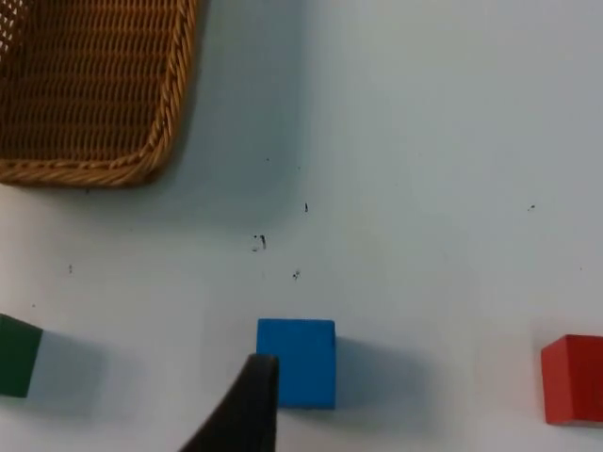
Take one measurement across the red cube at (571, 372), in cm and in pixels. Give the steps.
Real span: about 5.1 cm
Endpoints: (571, 334), (571, 424)
Span in the image = 424 - 334 = 90 px
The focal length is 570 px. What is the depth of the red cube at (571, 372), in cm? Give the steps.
Depth = focal length * real span / span in the image = 570 * 5.1 / 90 = 32.3 cm
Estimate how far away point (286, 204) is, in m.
0.446
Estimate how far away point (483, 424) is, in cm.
37.5
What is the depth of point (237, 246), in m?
0.437
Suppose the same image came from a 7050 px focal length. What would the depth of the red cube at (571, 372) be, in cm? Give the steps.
Depth = focal length * real span / span in the image = 7050 * 5.1 / 90 = 399.5 cm
